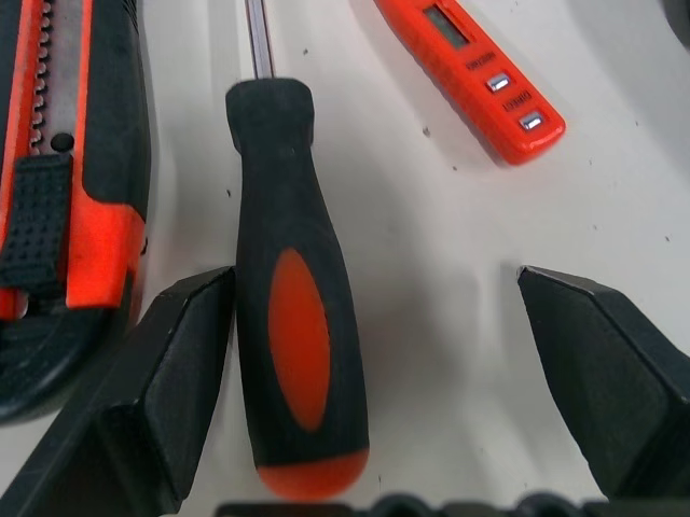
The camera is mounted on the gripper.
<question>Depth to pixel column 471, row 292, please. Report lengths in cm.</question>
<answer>The estimated depth of pixel column 471, row 292 from the camera is 10.7 centimetres.</answer>
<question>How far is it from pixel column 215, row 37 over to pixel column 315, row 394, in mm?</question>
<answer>The vector from pixel column 215, row 37 to pixel column 315, row 394 has a length of 112 millimetres.</answer>
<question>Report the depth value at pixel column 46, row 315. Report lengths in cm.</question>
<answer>Looking through the camera, pixel column 46, row 315 is about 8.8 centimetres away.</answer>
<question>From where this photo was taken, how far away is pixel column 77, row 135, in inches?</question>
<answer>The camera sees pixel column 77, row 135 at a depth of 4.0 inches.</answer>
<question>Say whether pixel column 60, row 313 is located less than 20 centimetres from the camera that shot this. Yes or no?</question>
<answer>Yes</answer>
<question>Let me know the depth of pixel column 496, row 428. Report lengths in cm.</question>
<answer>Pixel column 496, row 428 sits 9.7 centimetres from the camera.</answer>
